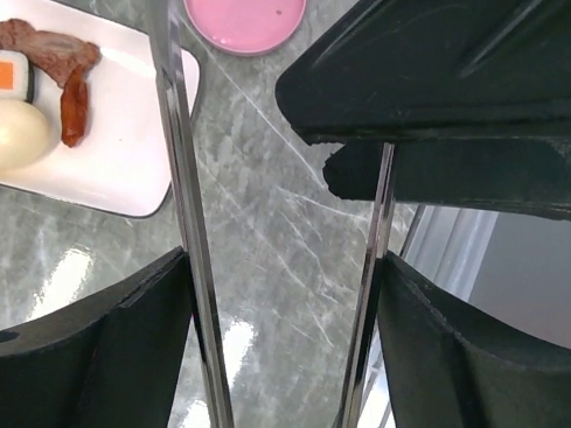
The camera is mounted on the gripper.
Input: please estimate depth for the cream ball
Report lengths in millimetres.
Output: 334 mm
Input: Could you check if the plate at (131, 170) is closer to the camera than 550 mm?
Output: yes
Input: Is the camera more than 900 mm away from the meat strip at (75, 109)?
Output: no
